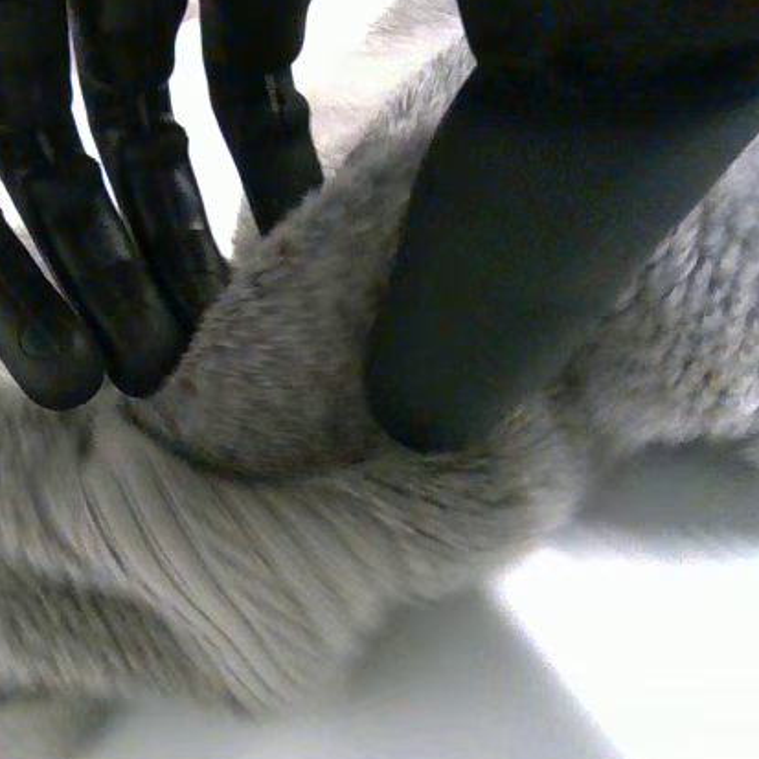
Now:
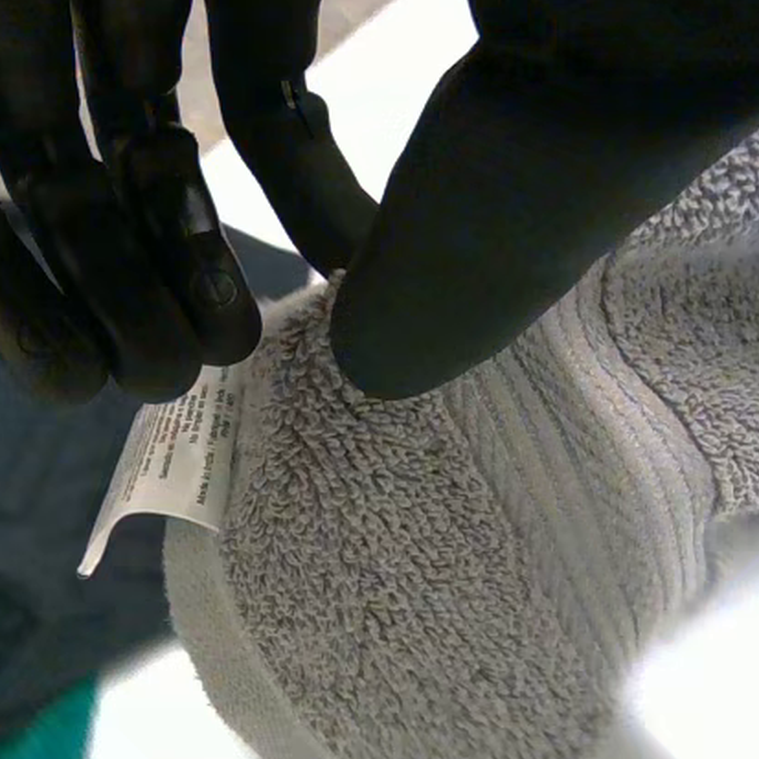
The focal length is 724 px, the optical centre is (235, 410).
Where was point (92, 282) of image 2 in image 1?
moved
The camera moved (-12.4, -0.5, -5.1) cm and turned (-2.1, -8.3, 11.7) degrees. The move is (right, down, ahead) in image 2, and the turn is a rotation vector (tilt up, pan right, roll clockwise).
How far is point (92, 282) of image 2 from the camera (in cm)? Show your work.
In image 1: it moved, so can't triangulate
Depth by eye ≈ 11.6 cm
